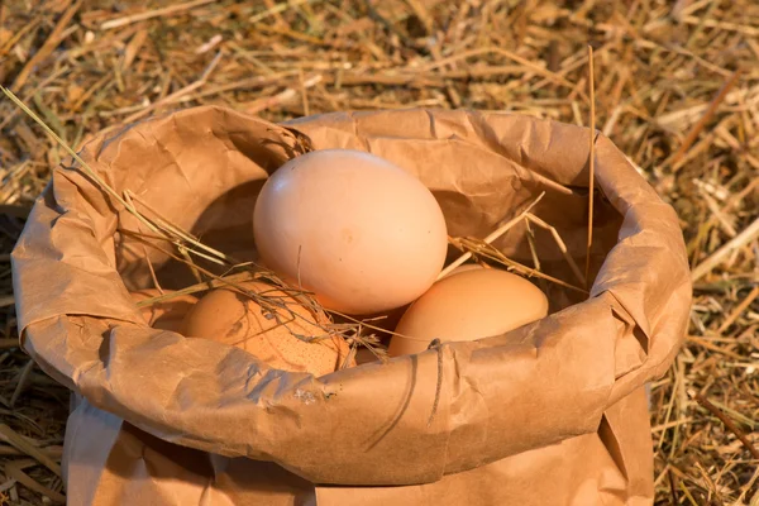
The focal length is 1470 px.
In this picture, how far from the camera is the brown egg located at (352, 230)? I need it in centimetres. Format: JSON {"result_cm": 42.9}
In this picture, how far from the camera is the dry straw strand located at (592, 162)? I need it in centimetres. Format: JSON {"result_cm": 46.0}
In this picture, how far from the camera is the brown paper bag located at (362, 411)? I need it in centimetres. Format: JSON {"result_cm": 37.3}
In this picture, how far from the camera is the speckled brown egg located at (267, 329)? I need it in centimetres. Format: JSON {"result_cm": 42.0}
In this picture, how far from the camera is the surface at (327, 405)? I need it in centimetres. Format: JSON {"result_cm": 37.0}
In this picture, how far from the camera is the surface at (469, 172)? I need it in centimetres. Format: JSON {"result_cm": 48.4}
